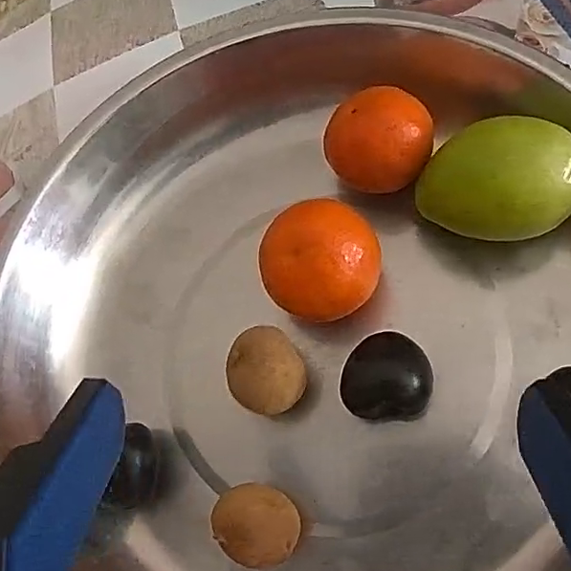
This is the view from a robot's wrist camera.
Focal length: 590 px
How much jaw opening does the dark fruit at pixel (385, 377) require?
2.6 centimeters

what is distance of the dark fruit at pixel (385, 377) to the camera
15.8 centimeters

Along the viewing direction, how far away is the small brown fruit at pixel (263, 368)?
16.4 centimeters

